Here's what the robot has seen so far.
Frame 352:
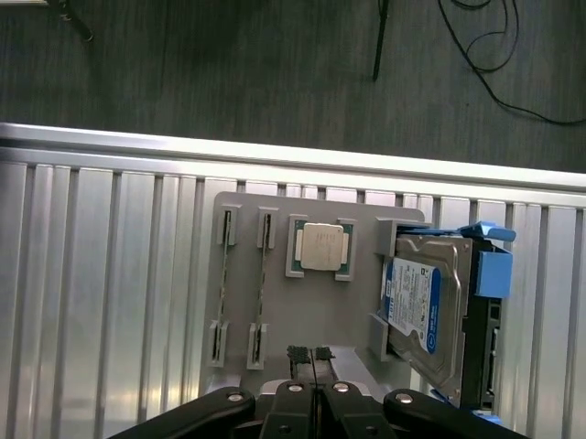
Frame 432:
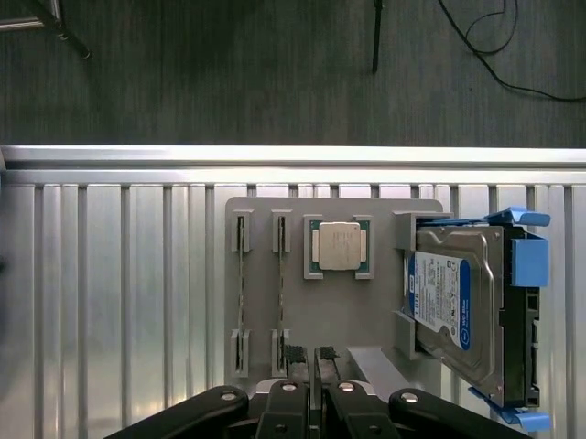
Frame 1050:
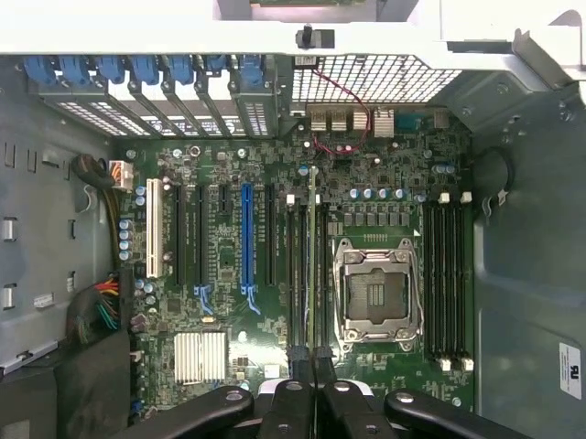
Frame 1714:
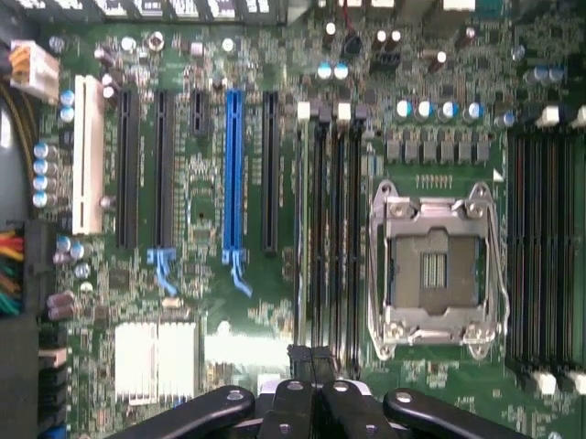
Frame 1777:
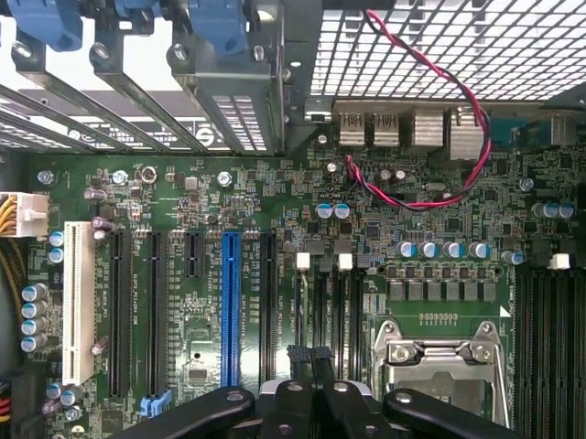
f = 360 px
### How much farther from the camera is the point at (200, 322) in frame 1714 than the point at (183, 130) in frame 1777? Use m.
0.055

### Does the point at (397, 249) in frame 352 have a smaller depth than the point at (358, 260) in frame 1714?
No

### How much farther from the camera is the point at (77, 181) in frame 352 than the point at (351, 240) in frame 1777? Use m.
0.142

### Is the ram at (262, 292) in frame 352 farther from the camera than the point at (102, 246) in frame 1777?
Yes

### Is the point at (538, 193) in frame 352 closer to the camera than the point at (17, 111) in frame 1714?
No

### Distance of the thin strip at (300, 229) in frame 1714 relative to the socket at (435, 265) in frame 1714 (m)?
0.081

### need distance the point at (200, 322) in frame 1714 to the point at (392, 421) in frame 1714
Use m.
0.142

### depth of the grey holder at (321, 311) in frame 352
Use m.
0.351

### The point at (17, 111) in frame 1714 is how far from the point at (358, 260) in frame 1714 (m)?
0.209

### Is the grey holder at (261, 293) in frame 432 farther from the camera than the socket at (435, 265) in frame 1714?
Yes

